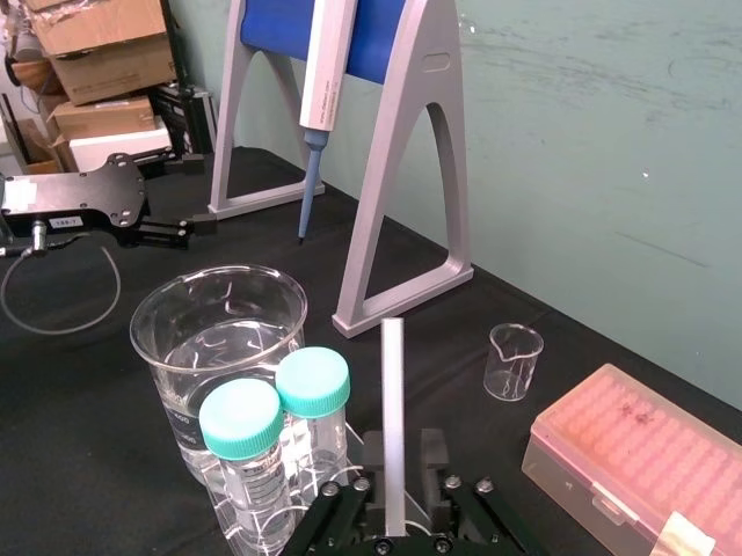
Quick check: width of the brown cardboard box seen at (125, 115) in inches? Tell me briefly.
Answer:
Maybe 4.2 inches.
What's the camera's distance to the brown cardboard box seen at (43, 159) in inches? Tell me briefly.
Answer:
Around 80.7 inches.
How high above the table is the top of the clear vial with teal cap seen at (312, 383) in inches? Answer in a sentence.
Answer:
It reaches 4.9 inches.
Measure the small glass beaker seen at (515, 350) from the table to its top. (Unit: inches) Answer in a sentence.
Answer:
Its top is 1.9 inches up.
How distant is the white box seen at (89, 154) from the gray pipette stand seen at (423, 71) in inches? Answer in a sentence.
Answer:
The distance is about 59.7 inches.
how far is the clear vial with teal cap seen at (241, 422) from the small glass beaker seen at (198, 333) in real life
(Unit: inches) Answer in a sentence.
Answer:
I'd say 4.7 inches.
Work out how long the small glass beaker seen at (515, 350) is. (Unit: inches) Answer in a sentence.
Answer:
It measures roughly 2.4 inches.
